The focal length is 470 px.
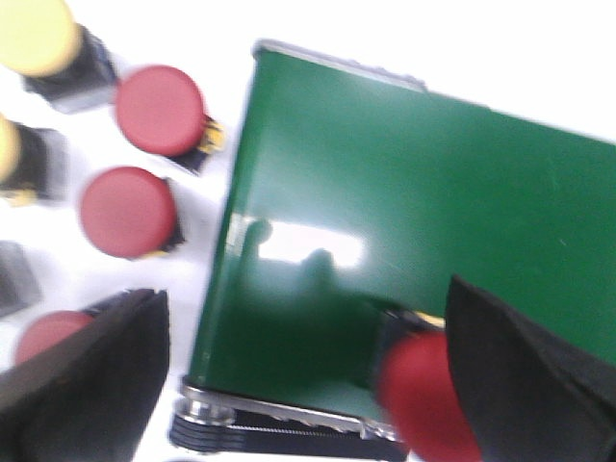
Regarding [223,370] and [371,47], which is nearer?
[223,370]

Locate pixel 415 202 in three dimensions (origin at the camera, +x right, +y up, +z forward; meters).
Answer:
(0.049, 0.003, 0.219)

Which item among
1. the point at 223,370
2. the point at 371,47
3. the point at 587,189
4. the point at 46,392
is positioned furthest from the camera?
the point at 371,47

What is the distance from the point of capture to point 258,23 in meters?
0.281

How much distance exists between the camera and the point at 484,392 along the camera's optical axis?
96 mm

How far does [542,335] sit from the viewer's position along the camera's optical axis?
0.280ft

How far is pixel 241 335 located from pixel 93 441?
0.129 m

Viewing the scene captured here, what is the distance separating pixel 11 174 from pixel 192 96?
0.092 m

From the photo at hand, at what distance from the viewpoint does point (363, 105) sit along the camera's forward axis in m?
0.217

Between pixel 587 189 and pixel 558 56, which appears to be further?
pixel 558 56

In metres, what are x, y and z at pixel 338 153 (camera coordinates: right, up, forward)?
(0.013, 0.026, 0.215)

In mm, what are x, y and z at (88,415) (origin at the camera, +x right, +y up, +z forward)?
(-35, -33, 76)

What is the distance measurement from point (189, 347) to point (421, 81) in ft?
0.619

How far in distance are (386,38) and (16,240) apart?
243 millimetres

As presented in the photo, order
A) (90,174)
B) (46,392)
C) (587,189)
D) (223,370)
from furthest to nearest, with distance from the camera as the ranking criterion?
(90,174), (587,189), (223,370), (46,392)

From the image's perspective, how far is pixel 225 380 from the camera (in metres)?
0.203

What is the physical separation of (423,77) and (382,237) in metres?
0.127

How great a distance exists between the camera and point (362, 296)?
214 millimetres

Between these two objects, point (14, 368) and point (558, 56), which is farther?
point (558, 56)

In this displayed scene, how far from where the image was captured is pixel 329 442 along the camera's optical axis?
0.734ft

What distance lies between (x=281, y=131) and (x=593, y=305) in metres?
0.170

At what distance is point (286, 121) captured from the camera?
212mm

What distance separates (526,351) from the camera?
83 millimetres
